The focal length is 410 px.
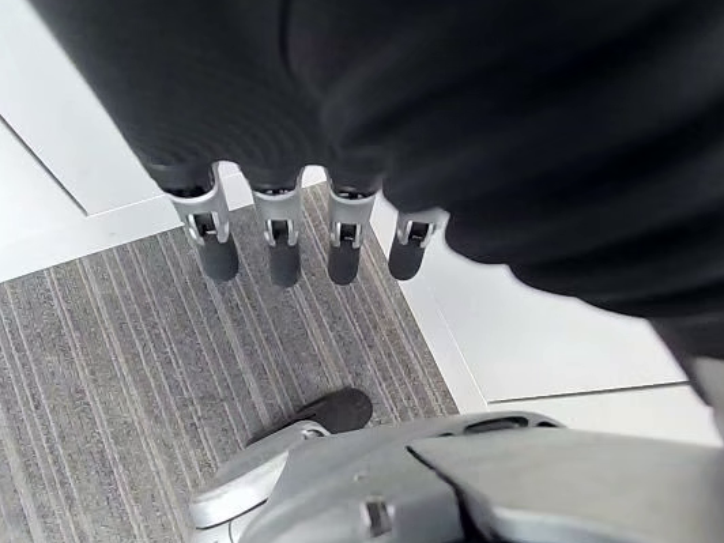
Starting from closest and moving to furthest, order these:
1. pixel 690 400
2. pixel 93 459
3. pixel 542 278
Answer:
pixel 542 278, pixel 690 400, pixel 93 459

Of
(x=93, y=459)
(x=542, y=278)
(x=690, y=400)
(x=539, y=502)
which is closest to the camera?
(x=539, y=502)

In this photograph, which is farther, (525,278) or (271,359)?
(271,359)

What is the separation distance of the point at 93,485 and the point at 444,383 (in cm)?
44.7

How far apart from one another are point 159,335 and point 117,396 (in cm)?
8.4

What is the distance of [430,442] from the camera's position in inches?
3.10

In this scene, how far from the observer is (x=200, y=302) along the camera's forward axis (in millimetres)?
537

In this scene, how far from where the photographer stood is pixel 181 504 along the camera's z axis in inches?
18.60

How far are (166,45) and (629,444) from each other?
0.335ft

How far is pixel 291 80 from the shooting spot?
70mm

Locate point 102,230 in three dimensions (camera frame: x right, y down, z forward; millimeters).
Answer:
(-342, -53, 548)

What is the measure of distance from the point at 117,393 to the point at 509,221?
55.2 centimetres

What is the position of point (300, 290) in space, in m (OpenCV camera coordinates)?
(-0.084, 0.027, 0.566)

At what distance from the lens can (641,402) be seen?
0.968 feet

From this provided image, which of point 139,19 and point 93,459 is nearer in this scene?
point 139,19

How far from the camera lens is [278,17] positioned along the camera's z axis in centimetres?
5.9

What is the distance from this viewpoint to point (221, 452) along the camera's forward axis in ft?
1.626

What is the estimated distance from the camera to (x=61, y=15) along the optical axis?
0.063m

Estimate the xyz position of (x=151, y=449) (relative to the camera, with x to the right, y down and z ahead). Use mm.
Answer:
(-248, 211, 480)

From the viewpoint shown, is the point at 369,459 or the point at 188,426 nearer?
the point at 369,459

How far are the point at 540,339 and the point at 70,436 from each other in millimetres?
527

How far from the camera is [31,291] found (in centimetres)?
50.4
